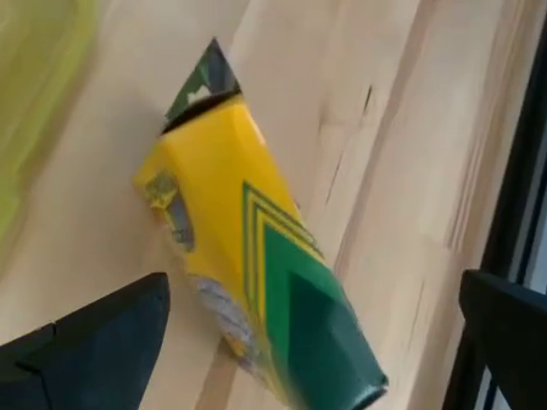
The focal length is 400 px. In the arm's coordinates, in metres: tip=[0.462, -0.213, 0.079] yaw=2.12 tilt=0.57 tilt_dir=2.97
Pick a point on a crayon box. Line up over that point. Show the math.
Crayon box: at (251, 274)
Going straight down, the gripper lands at: (311, 285)
Error right in the picture: about -0.018 m
Error up in the picture: about 0.003 m
Picture right, in the arm's axes = (cos(yaw), sin(yaw)) = (cos(2.12), sin(2.12)) = (-0.522, 0.853)
Picture up, in the arm's axes = (-sin(yaw), cos(yaw)) = (-0.853, -0.522)
Move = error right * picture right + error up * picture up = -0.018 * (-0.522, 0.853) + 0.003 * (-0.853, -0.522) = (0.007, -0.017) m
Goal = tip + move = (0.462, -0.213) + (0.007, -0.017) = (0.469, -0.230) m
Length of the move = sqrt(0.007^2 + (-0.017)^2) = 0.018 m
Lined up before the move (within 0.02 m)? 0.018 < 0.02, so yes
